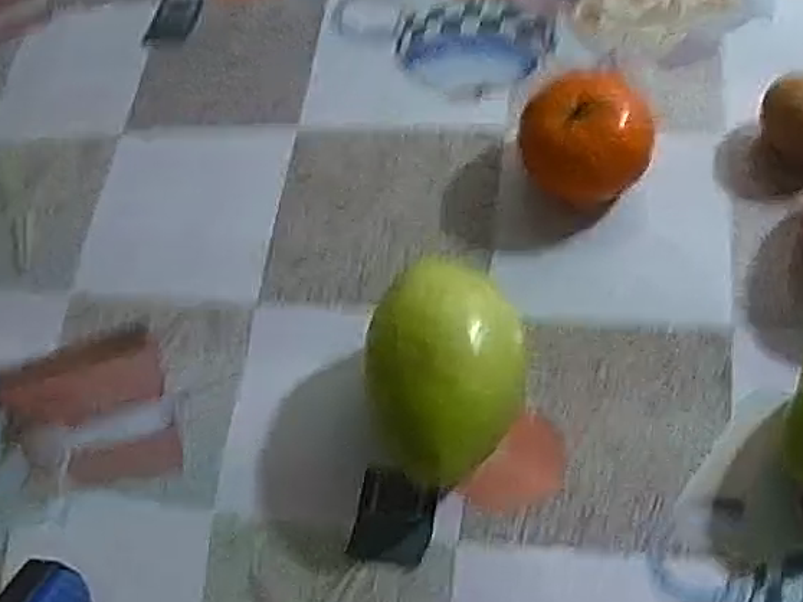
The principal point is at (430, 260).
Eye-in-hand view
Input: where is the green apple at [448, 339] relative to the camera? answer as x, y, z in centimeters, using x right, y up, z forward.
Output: (-0.1, -0.6, 19.5)
